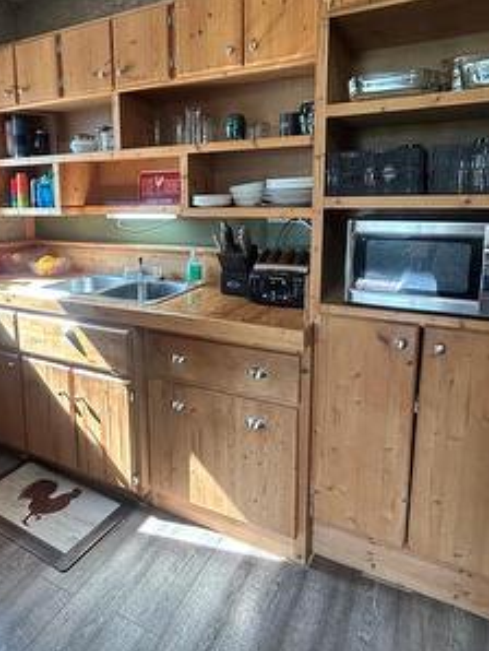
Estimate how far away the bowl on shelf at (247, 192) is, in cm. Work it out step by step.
Edges: (229, 193), (264, 193)
Actual size ≈ 15.1 cm
Apparent size = 264 - 229 = 35 px
Focal length ≈ 450 px
Depth = focal length × actual size / apparent size = 450 × 15.1 / 35 = 194.1 cm
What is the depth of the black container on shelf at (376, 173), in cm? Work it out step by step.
Edges: (325, 172), (427, 168)
Actual size ≈ 33.5 cm
Apparent size = √((427 - 325)² + (172 - 168)²) = 102 px
Depth = focal length × actual size / apparent size = 450 × 33.5 / 102 = 147.8 cm
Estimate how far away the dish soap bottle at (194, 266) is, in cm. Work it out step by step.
Edges: (194, 249), (194, 284)
Actual size ≈ 18.1 cm
Apparent size = 284 - 249 = 35 px
Depth = focal length × actual size / apparent size = 450 × 18.1 / 35 = 232.7 cm
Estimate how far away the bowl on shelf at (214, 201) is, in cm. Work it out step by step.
Edges: (191, 200), (232, 200)
Actual size ≈ 18.4 cm
Apparent size = 232 - 191 = 41 px
Depth = focal length × actual size / apparent size = 450 × 18.4 / 41 = 202.0 cm
